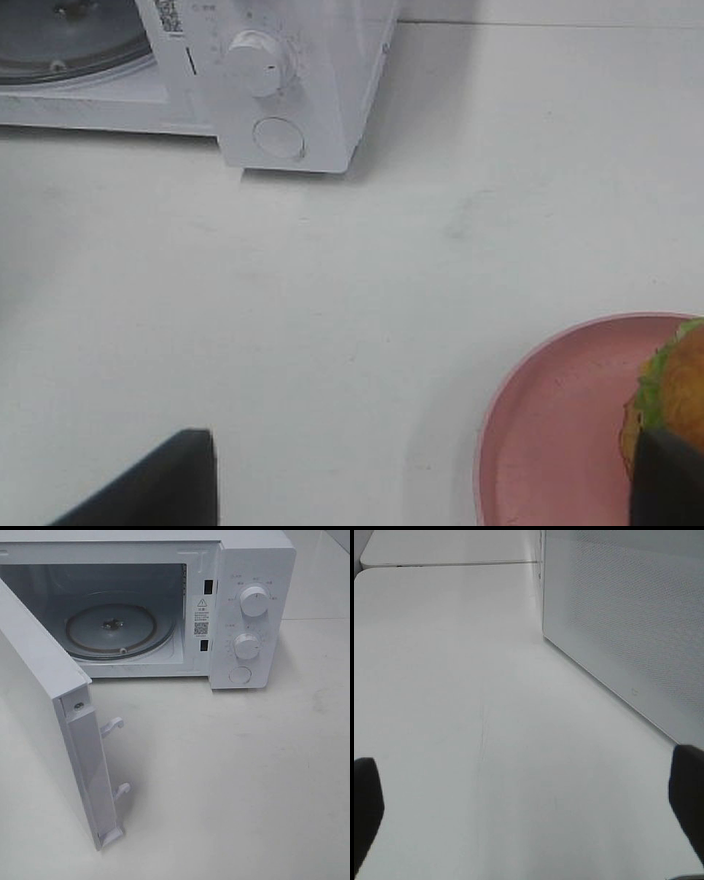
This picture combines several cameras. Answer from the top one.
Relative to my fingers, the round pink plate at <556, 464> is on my right.
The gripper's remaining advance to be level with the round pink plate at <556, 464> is 22.2 cm.
